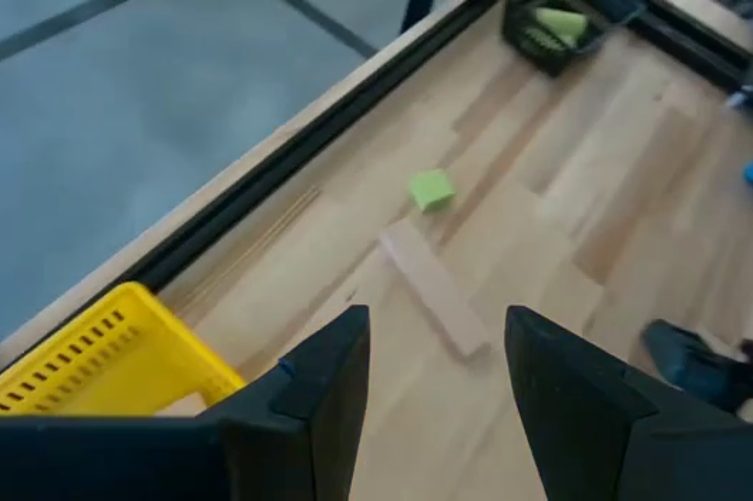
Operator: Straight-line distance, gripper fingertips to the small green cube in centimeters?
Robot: approx. 31.4 cm
